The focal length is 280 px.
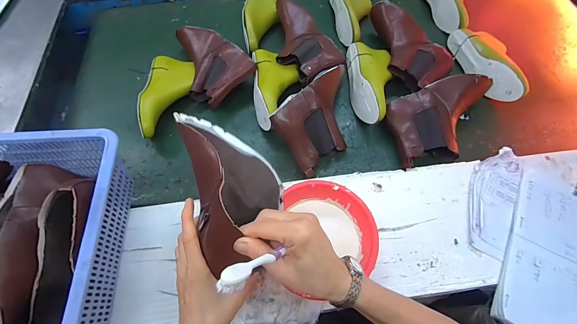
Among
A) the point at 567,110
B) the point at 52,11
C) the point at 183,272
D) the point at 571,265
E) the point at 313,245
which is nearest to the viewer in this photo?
the point at 313,245

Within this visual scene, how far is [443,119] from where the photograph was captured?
63.0cm

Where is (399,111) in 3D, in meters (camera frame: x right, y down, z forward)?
(0.257, -0.116, 0.653)

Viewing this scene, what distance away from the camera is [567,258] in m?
0.516

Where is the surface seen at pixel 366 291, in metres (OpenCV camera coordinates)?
(0.086, 0.144, 0.314)

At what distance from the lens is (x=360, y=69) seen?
0.705 meters

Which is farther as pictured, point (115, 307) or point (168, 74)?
point (168, 74)

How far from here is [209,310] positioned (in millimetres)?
338

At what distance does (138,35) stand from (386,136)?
796 millimetres

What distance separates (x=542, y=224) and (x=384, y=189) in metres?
0.301

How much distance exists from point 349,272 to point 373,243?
17.6 cm

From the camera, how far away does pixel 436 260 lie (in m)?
0.522

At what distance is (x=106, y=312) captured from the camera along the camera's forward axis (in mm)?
465

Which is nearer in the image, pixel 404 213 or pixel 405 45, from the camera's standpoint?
pixel 404 213

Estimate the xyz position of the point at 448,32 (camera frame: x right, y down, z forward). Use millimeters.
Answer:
(469, -380, 828)

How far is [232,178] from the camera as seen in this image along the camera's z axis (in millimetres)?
445

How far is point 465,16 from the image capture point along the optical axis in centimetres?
79.6

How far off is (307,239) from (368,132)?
468mm

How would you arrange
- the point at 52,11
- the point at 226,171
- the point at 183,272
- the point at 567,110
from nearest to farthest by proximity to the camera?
the point at 183,272
the point at 226,171
the point at 567,110
the point at 52,11

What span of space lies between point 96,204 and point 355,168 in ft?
1.622

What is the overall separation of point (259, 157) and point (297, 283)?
0.225 meters

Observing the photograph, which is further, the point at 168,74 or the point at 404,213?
the point at 168,74

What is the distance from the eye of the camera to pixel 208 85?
703mm
